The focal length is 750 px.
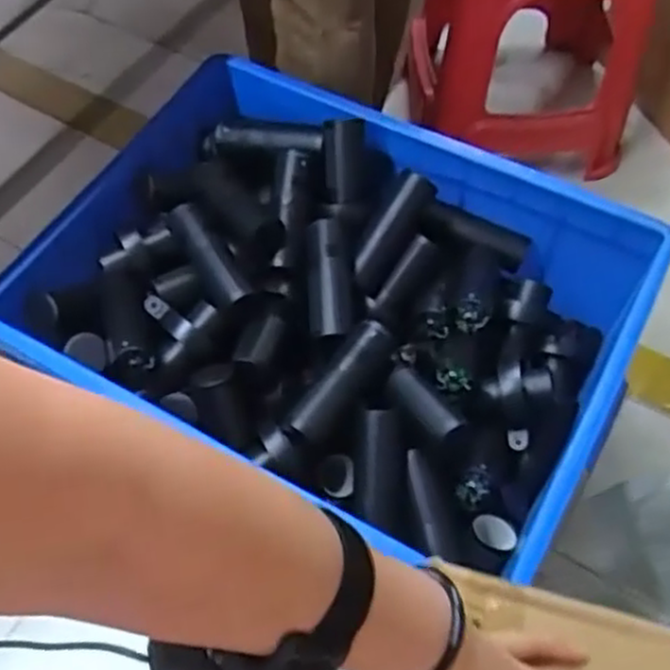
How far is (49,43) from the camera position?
1.732 m

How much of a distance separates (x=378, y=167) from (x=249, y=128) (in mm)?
193

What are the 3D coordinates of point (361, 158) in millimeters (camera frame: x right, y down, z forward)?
(37, -247, 1064)

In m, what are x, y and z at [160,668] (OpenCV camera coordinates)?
(-0.076, 0.146, 0.321)

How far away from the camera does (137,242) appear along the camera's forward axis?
39.41 inches

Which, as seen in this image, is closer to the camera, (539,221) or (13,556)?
(13,556)

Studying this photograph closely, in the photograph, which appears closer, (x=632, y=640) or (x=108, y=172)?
(x=632, y=640)

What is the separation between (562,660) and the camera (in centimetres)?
44.3

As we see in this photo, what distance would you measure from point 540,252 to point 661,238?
6.08 inches

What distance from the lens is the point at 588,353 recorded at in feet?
3.396

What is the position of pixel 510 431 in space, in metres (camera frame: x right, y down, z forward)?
(0.219, 0.121, 0.942)

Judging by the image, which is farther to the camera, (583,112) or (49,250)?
(583,112)

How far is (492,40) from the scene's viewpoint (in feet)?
4.367

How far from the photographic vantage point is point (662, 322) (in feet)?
4.723

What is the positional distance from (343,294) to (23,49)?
1.194 m

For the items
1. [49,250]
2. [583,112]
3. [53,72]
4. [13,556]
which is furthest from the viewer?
[53,72]

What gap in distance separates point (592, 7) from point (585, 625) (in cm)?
158.8

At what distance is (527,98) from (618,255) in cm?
76.1

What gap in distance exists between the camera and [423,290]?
1.005m

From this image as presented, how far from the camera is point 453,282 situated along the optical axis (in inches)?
40.07

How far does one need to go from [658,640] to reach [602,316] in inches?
26.41

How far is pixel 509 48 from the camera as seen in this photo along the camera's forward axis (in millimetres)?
1706

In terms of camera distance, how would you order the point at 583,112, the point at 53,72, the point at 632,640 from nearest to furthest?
the point at 632,640 < the point at 583,112 < the point at 53,72
